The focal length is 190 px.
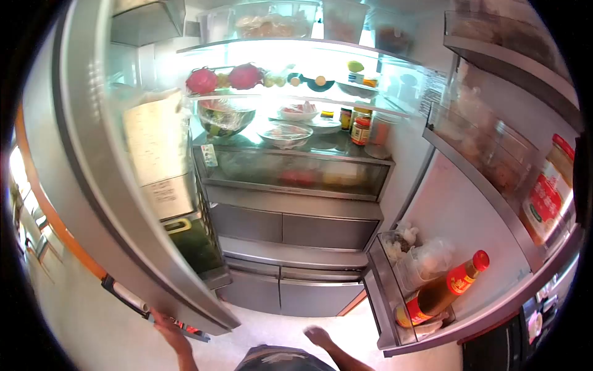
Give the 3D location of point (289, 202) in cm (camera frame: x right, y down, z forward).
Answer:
(-4.0, 8.1, 70.1)

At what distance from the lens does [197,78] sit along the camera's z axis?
0.484 metres

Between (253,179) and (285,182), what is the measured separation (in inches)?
4.79

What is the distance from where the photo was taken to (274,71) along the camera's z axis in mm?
585

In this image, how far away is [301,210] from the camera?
2.308 ft

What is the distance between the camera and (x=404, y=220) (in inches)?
16.83

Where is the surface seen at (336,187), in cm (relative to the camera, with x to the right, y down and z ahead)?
(14.1, 2.5, 73.4)

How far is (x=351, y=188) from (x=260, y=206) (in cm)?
36.4

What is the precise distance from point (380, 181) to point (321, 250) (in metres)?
0.403

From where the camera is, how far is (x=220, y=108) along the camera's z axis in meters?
0.523

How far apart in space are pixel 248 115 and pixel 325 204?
0.413 m

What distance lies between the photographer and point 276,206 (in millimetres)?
713

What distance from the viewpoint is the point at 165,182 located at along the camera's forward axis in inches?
7.63

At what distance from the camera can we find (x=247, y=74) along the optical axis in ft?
1.701

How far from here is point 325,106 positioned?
0.885 m

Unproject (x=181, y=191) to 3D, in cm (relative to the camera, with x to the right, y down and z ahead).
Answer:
(-15.6, 1.4, 21.4)
